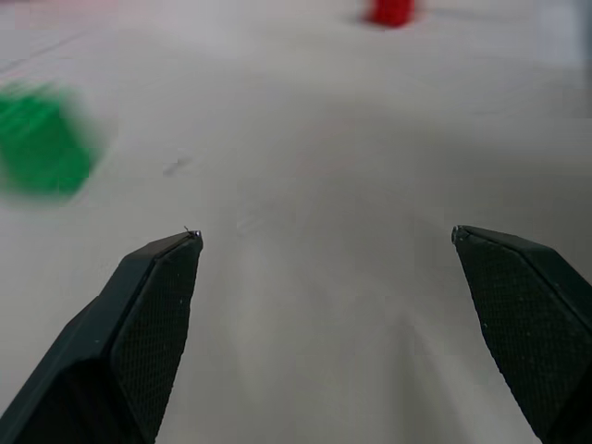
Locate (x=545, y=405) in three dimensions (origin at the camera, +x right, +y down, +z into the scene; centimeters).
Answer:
(4.5, 3.3, 6.5)

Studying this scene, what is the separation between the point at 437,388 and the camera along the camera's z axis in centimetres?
11.5

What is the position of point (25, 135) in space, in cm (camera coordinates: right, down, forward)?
(-11.7, -3.8, 15.5)

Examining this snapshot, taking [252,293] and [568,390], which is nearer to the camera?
[568,390]

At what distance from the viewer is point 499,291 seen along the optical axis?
80mm

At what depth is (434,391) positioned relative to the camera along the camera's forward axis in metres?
0.114

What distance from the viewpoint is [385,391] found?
11.6 centimetres

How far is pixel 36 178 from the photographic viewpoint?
174 mm

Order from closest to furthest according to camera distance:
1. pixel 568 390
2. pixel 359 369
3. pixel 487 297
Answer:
pixel 568 390 < pixel 487 297 < pixel 359 369

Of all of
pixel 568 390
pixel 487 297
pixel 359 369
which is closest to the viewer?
pixel 568 390

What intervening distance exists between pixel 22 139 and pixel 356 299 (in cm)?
15.6

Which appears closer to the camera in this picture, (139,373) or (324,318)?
(139,373)

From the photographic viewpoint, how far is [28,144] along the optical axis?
15.9cm

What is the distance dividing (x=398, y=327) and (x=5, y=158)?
18.2cm

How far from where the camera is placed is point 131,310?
63 millimetres

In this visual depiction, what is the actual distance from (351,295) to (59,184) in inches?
6.09

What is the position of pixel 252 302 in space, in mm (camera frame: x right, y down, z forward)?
(-16, 30, 137)

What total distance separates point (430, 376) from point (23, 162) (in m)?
0.191

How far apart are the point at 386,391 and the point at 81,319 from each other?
93mm

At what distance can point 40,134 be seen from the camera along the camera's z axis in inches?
6.34

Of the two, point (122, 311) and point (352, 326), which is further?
point (352, 326)

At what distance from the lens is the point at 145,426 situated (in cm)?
6.4
